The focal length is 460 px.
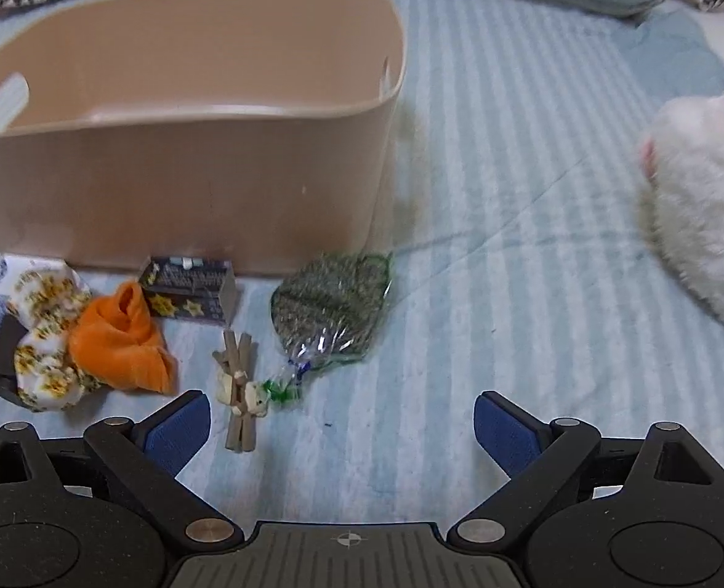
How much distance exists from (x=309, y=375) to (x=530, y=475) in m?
0.157

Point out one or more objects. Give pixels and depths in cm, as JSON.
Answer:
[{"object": "empty tan basket", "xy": [154, 184], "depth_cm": 19.2}, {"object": "orange cloth", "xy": [124, 339], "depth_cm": 19.7}, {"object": "green-filled bag", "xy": [332, 314], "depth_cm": 21.9}, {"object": "hair clip", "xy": [241, 387], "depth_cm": 20.5}, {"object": "floral scrunchie", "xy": [45, 332], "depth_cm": 18.0}, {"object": "dark star-printed box", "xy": [191, 289], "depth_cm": 21.9}]

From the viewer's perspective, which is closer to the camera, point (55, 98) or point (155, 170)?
point (155, 170)

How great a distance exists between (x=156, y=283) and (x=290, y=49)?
21.4cm

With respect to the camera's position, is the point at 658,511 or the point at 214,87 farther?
the point at 214,87

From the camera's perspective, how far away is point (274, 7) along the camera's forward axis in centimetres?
29.1

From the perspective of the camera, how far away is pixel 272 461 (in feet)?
0.638

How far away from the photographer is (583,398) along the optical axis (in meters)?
0.216

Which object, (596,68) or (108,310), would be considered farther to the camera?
(596,68)

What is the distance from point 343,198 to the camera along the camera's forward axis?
21.1 cm

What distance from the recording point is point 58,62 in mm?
291

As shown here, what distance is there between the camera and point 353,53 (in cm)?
31.0

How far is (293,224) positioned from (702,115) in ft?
0.816

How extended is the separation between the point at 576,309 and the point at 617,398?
0.059 meters

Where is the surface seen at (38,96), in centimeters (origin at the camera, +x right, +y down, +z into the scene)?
(-26.5, -16.2, 28.3)

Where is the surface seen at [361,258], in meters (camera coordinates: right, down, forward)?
(0.000, -0.017, 0.230)

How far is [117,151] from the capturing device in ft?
0.566

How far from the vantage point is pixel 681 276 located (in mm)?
260
